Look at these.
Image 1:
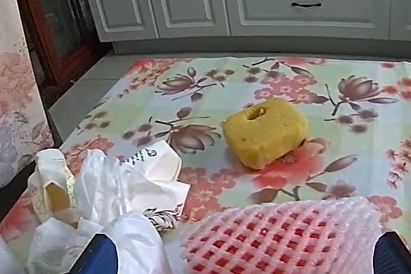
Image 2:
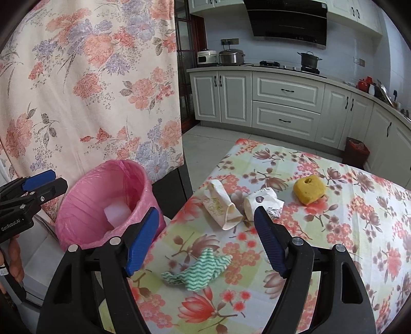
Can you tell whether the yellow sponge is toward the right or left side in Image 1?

right

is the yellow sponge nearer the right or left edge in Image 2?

right

